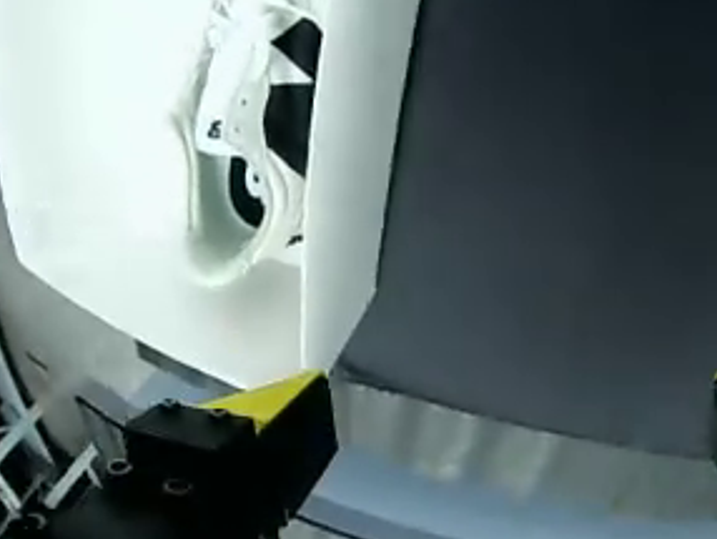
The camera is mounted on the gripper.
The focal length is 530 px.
<question>Which is more close to camera, the boxed shoe at column 256, row 81 or the spot at pixel column 329, row 144?</question>
<answer>The spot at pixel column 329, row 144</answer>
<question>Please tell me the depth of the spot at pixel column 412, row 249 as seen from the camera.</question>
<answer>412 mm</answer>
<question>Work out how far the spot at pixel column 685, row 3 is from the camera's viewpoint.</question>
<answer>247 mm</answer>
<question>Tell me the distance between the camera and the spot at pixel column 477, row 16.</question>
<answer>304 mm</answer>
